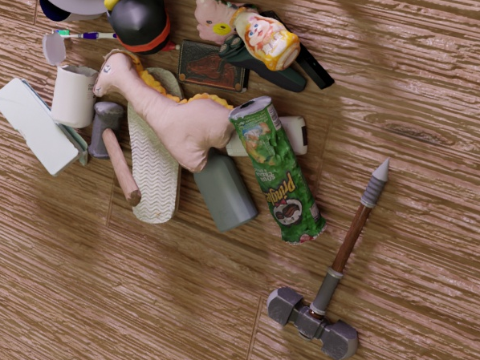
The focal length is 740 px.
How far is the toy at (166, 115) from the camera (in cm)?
120.4
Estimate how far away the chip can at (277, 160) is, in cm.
111.5
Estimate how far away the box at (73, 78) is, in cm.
132.3
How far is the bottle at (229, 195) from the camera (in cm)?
121.3
